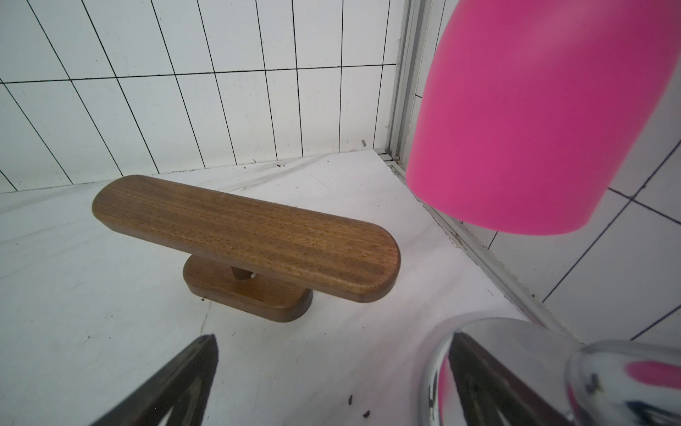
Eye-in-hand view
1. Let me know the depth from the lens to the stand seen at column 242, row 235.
17.0 cm
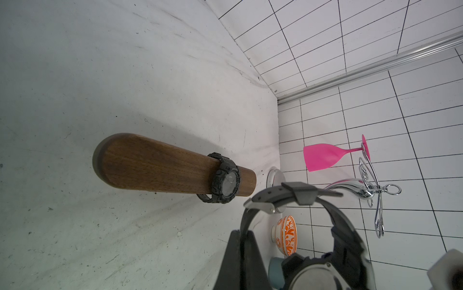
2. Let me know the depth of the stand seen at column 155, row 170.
16.8 cm
